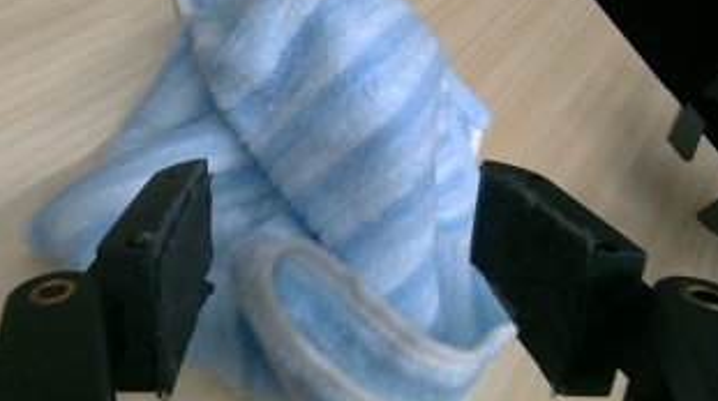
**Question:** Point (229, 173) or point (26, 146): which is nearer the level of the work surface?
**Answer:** Of point (229, 173) and point (26, 146), point (26, 146) is lower.

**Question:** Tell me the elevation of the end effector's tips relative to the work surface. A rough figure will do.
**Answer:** The tool tip's height over the work surface is 9 cm.

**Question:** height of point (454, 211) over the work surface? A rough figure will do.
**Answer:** Relative to the work surface, the height of point (454, 211) is 2 cm.

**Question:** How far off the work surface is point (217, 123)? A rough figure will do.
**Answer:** Point (217, 123) is 4 cm above the work surface.

